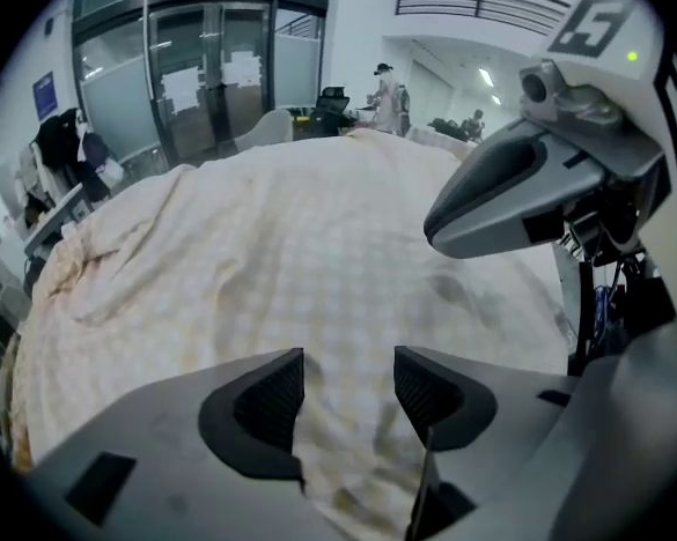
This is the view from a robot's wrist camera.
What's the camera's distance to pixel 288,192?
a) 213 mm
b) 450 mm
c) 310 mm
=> a
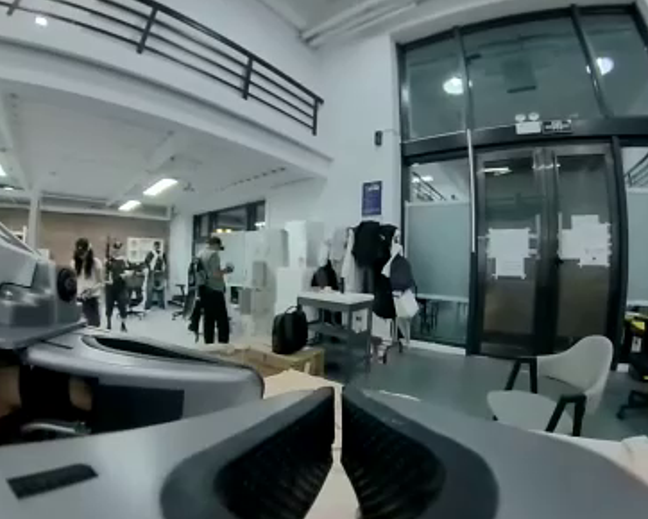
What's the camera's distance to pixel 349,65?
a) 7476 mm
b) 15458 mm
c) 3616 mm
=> c
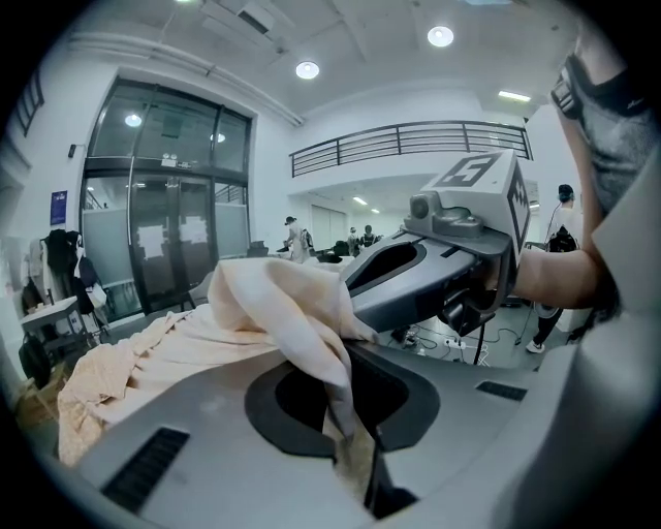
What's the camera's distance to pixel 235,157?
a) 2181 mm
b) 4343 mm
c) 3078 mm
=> c
